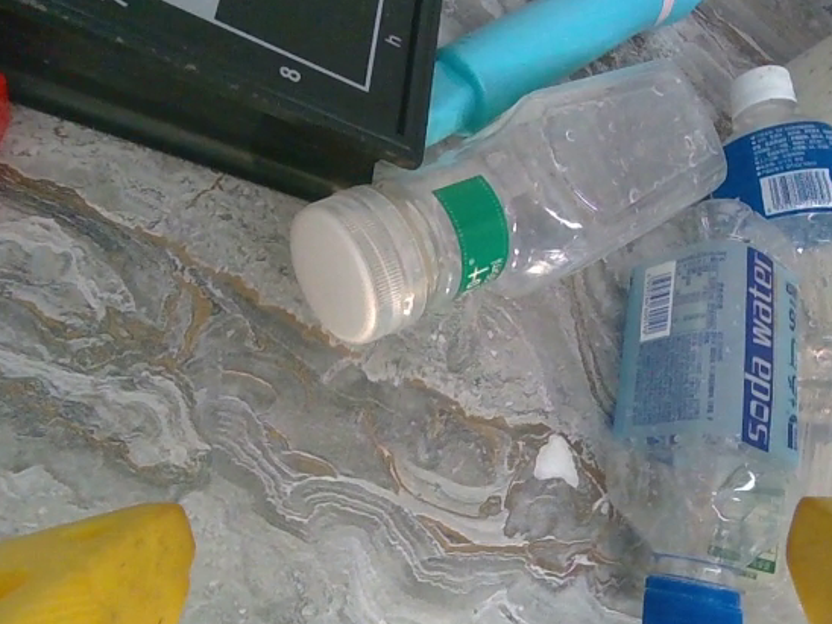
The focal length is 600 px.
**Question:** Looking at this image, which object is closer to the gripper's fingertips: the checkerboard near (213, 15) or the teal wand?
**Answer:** The checkerboard.

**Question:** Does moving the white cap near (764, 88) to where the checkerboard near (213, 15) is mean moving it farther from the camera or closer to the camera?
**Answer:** Closer.

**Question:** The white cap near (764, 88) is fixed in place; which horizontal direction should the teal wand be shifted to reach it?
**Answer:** Right.

